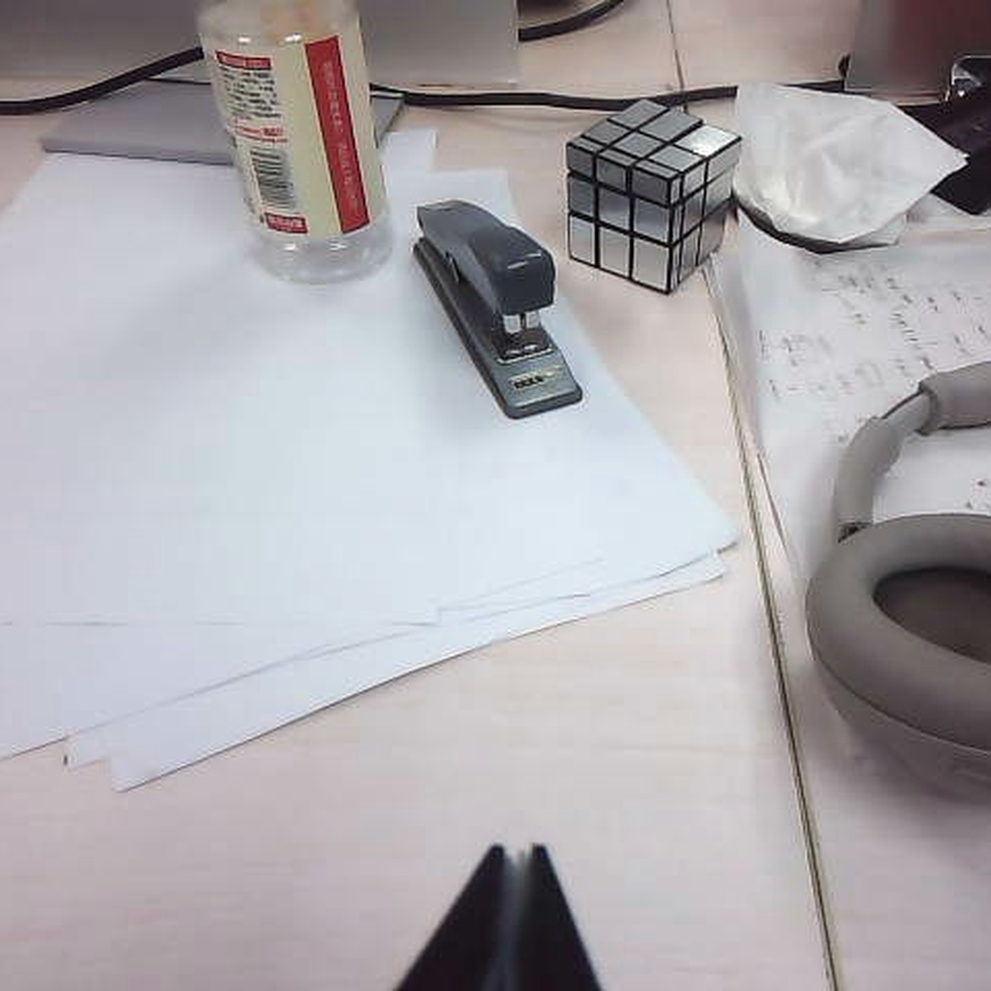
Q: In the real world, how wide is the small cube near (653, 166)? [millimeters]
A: 78 mm
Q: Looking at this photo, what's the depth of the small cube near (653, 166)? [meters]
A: 0.407 m
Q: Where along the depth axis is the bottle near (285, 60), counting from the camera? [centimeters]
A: 36.7 cm
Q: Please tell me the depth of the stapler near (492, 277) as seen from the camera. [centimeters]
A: 35.8 cm
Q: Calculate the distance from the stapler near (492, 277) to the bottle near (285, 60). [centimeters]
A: 11.8 cm
